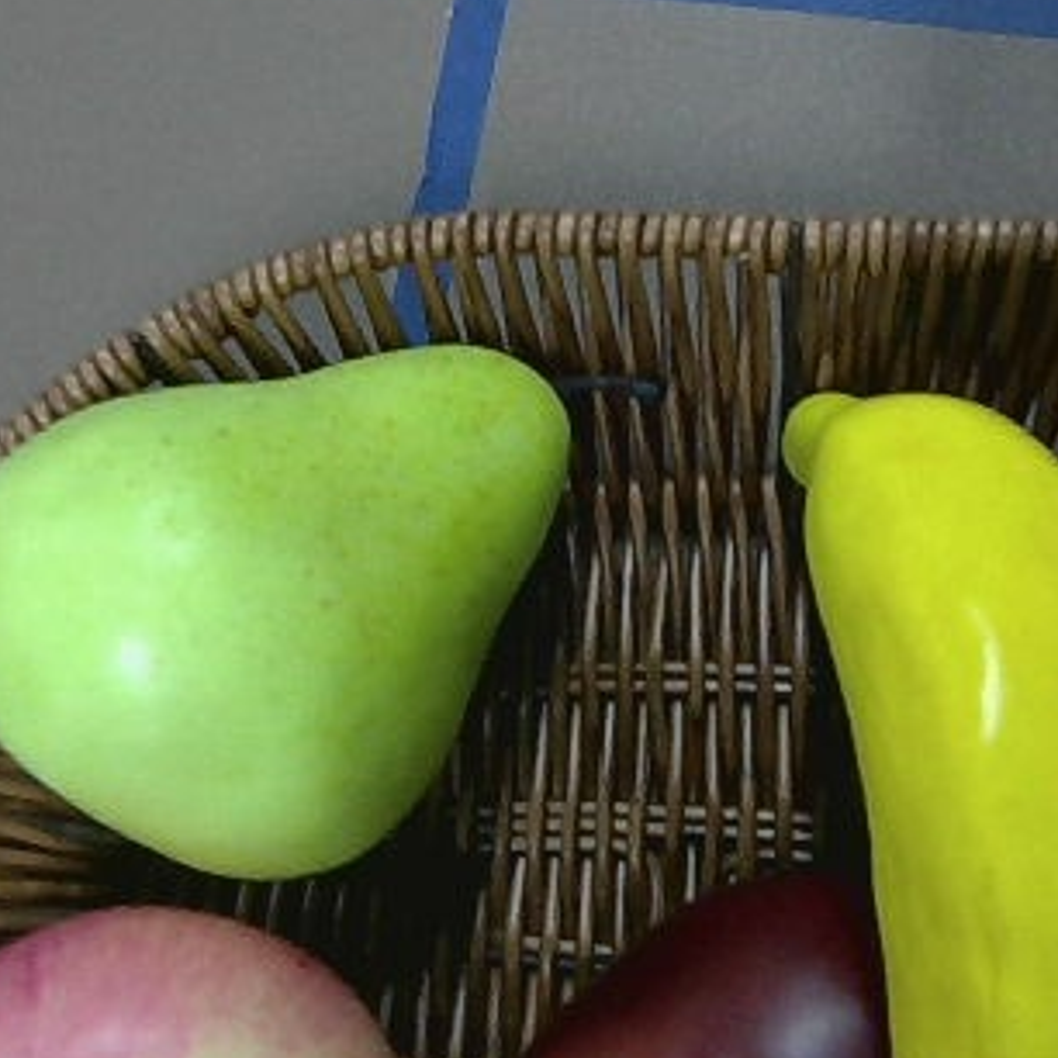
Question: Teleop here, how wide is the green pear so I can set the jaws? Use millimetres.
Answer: about 71 mm

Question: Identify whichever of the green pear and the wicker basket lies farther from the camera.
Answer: the wicker basket

